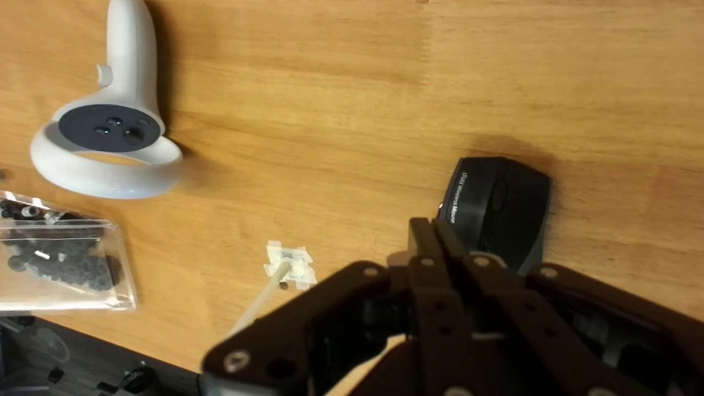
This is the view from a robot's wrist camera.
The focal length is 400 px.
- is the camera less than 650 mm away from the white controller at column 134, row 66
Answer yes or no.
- yes
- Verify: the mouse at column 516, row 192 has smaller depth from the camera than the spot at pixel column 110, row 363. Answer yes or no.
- yes
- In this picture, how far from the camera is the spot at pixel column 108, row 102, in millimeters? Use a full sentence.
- The distance between the lens and the spot at pixel column 108, row 102 is 280 mm.
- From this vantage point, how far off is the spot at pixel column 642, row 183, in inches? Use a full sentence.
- The spot at pixel column 642, row 183 appears at a camera distance of 9.0 in.
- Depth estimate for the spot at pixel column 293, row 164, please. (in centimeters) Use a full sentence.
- Seen from the camera, the spot at pixel column 293, row 164 lies at a depth of 30.2 cm.
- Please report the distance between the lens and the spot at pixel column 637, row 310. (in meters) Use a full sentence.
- From where the picture was taken, the spot at pixel column 637, row 310 is about 0.102 m away.
